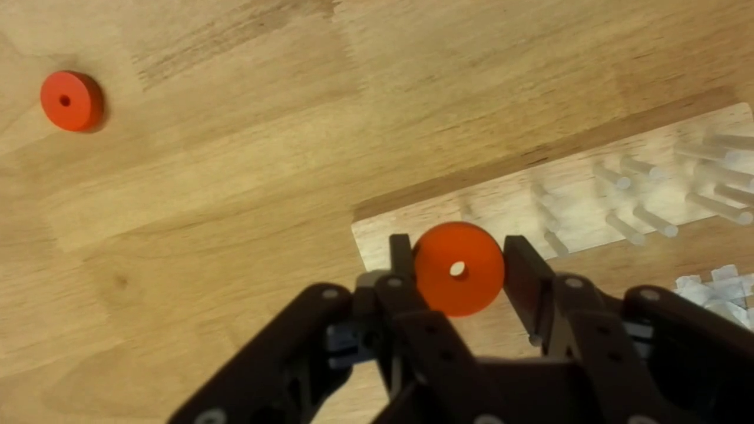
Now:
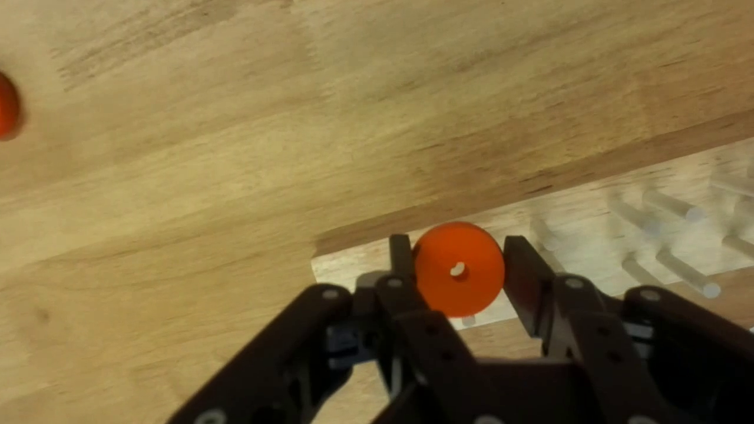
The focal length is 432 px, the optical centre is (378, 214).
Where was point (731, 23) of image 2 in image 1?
[688, 22]
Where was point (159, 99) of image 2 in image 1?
[223, 95]
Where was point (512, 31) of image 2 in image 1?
[513, 33]
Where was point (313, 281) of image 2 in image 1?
[351, 244]
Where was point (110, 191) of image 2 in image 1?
[180, 173]
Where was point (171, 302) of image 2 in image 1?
[231, 266]
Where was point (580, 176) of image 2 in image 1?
[570, 149]
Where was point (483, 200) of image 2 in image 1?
[491, 171]
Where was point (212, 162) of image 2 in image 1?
[266, 146]
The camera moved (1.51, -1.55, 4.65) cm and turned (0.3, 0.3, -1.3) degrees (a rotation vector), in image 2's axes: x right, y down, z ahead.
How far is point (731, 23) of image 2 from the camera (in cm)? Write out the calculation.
Same point in image 1: (688, 22)
Lens distortion: small
Corrected for the turn = (688, 22) rotated by (-0.3, -0.3, 1.3) degrees = (688, 32)
Disparity in x = 688 - 731 = -43 px
Pixels from centre = 688 - 378 = 310 px
Depth = (focal length * move right - pixels from centre * move ahead) / disparity = (432 * 1.51 - 310 * 4.65) / (-43) = (652.32 - 1441.5) / (-43) = -789.18 / (-43) = 18.4 cm
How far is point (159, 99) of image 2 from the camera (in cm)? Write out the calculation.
Same point in image 1: (223, 95)
Lens distortion: small
Corrected for the turn = (223, 95) rotated by (-0.3, -0.3, 1.3) degrees = (223, 94)
Disparity in x = 223 - 159 = 64 px
Pixels from centre = 223 - 378 = -155 px
Depth = (focal length * move right - pixels from centre * move ahead) / disparity = (432 * 1.51 - (-155) * 4.65) / 64 = (652.32 - (-720.75)) / 64 = 1373.07 / 64 = 21.5 cm
